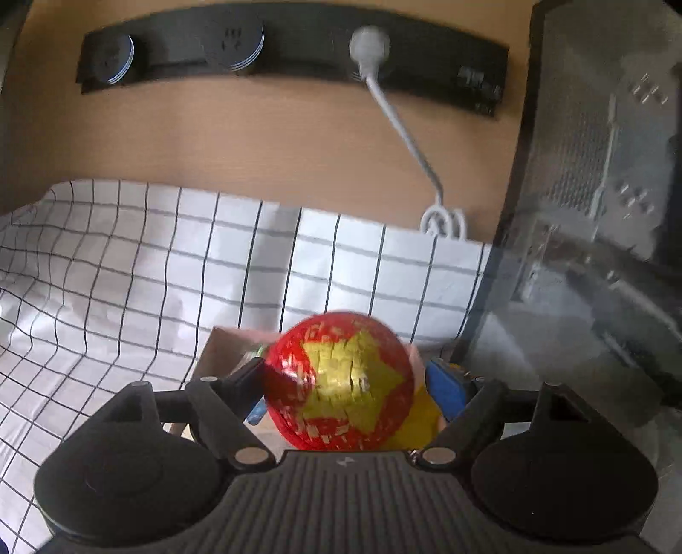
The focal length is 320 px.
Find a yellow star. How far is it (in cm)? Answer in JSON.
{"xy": [354, 382], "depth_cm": 11.0}
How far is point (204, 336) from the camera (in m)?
0.317
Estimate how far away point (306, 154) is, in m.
0.283
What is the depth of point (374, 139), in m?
0.277
